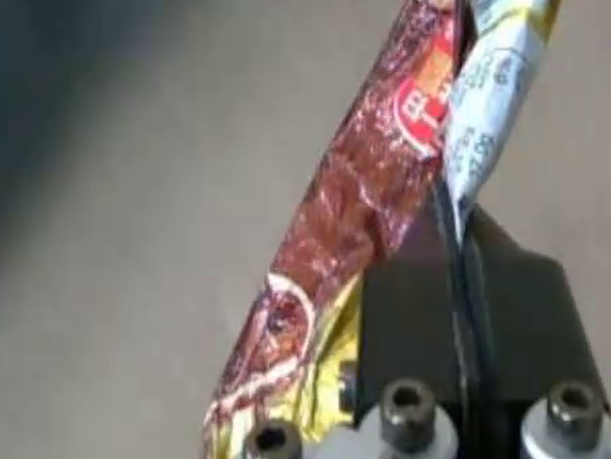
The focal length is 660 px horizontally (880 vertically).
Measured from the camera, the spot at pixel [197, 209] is 0.618 metres away.
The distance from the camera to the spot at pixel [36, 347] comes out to 0.619 metres.
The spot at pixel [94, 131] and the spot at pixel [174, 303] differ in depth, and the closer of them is the spot at pixel [174, 303].
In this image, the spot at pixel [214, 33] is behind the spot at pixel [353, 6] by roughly 0.129 metres.
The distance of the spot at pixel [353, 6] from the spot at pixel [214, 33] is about 0.202 metres.
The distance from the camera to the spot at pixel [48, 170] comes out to 0.775 metres.
